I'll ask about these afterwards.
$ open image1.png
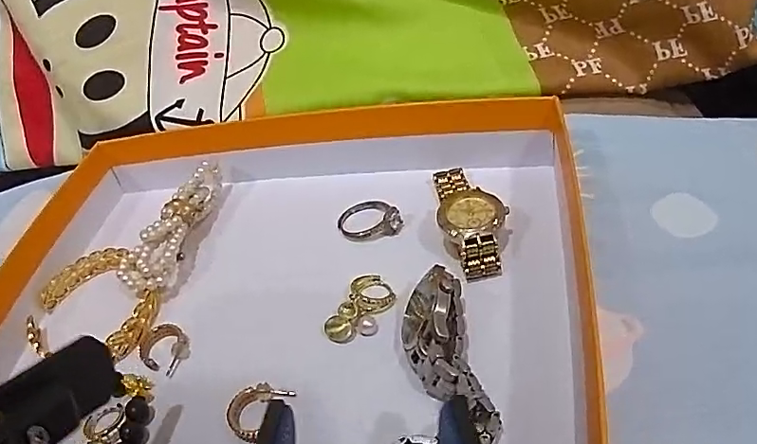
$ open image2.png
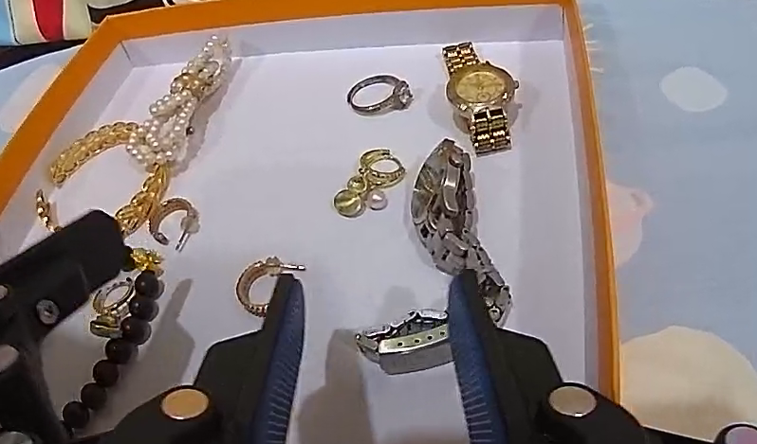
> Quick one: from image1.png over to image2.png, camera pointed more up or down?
down
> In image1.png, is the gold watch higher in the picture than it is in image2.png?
no
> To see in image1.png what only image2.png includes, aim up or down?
down
